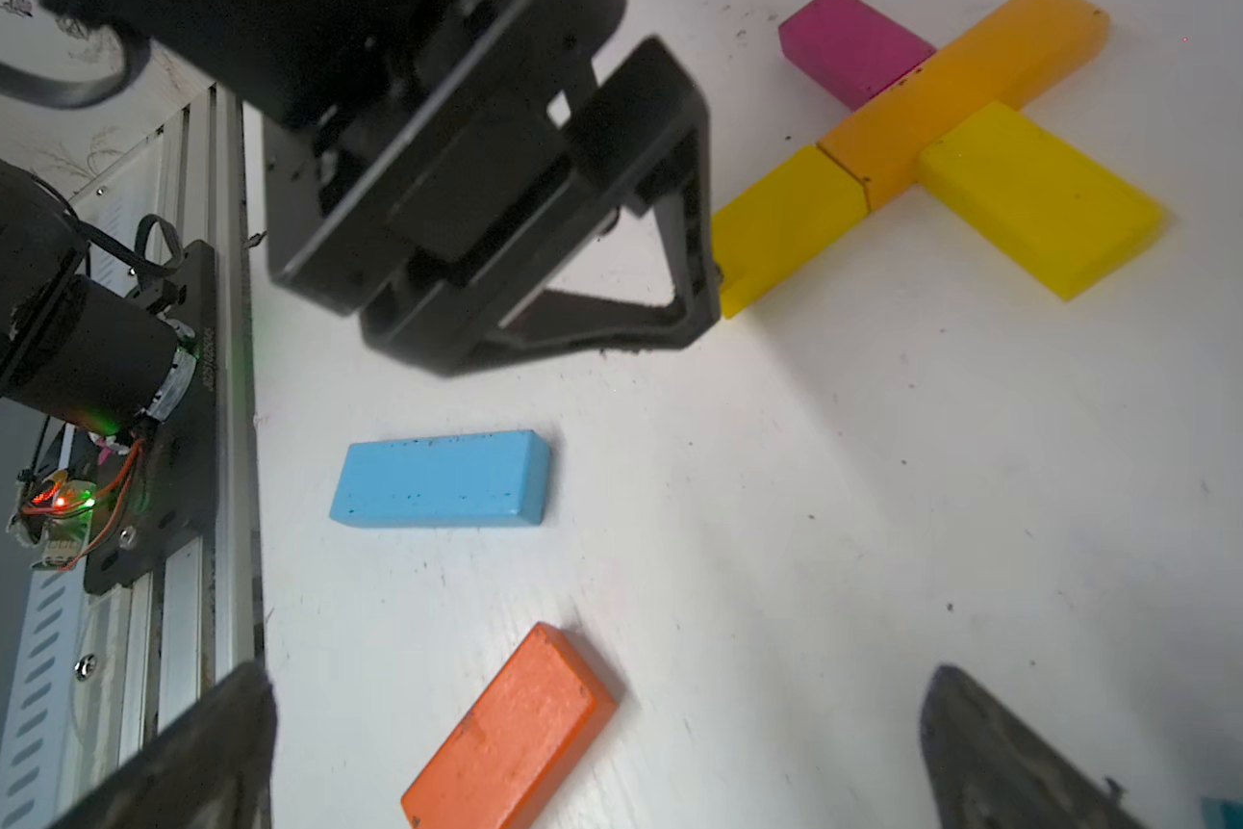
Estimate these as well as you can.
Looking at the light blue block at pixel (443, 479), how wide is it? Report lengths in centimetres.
3.1 cm
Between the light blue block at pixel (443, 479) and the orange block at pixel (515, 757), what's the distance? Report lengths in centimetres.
8.7 cm
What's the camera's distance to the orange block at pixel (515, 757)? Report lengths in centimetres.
17.8 cm
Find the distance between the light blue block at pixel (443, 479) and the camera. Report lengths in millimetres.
233 mm
